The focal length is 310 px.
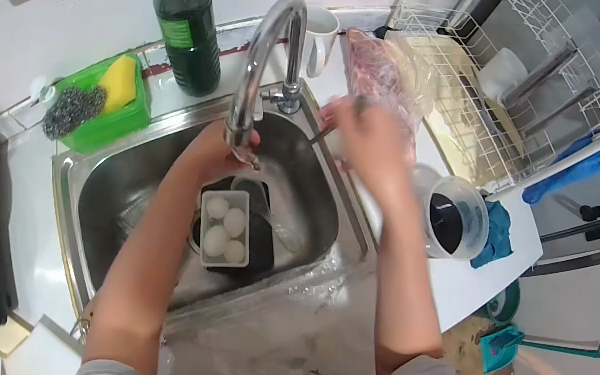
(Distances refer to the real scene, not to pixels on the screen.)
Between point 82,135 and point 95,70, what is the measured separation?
0.113 m

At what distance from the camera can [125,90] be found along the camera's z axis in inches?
14.66

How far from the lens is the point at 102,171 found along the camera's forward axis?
1.523 ft

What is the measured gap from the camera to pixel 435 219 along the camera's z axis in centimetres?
51.3

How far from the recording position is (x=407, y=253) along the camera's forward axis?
271 millimetres

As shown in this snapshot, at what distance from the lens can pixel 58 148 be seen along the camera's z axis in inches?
16.31

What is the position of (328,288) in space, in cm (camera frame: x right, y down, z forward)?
(4.4, 14.3, 42.5)

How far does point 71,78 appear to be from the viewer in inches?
14.96

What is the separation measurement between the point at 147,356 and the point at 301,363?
0.234 m

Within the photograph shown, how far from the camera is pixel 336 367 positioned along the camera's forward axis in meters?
0.391

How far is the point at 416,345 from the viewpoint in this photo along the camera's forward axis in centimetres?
28.2

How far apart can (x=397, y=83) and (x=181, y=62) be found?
0.351 metres

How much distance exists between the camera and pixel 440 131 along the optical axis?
1.756 feet

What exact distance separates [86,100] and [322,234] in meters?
0.490

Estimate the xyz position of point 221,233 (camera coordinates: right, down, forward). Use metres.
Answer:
(-0.142, 0.083, 0.540)

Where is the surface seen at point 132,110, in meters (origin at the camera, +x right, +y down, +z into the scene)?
(-0.236, -0.117, 0.385)

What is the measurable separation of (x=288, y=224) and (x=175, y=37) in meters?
0.408

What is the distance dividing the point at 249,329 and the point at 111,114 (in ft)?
1.208
